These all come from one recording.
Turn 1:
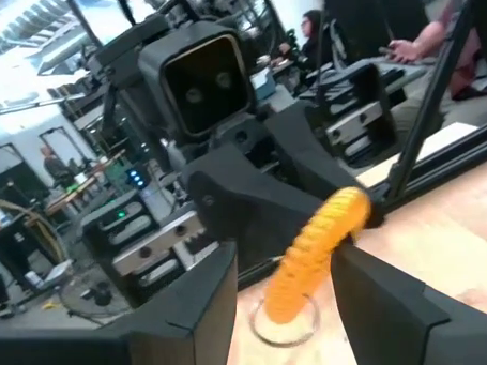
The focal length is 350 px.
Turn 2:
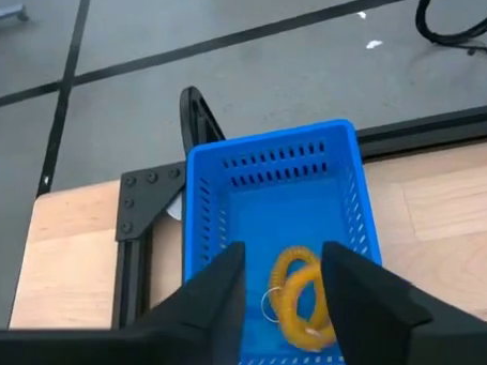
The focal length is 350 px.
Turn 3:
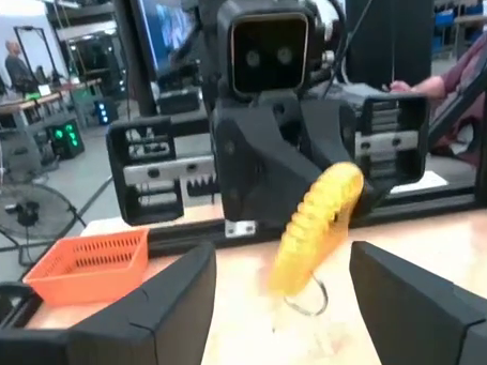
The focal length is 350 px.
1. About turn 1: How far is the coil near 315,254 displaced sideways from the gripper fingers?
9 millimeters right, approximately.
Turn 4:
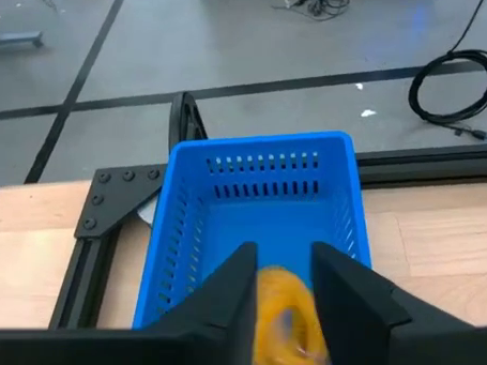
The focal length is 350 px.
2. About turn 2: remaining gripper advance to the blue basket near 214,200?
141 millimeters.
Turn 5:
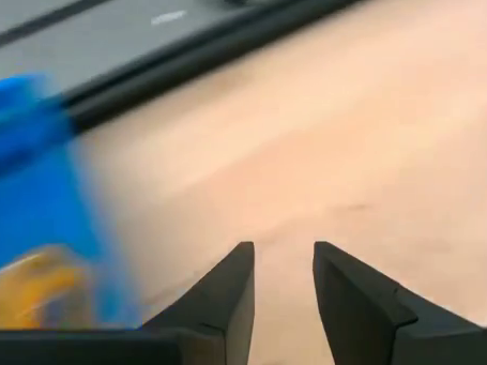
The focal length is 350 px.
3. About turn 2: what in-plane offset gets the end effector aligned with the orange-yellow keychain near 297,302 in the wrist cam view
Just 23 millimeters right and 94 millimeters down.
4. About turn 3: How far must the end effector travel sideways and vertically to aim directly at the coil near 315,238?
Shift it 11 millimeters right and 5 millimeters up.
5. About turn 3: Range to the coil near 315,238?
108 millimeters or so.
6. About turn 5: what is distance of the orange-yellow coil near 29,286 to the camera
It's 162 millimeters away.
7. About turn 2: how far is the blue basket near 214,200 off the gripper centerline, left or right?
35 millimeters left, more or less.
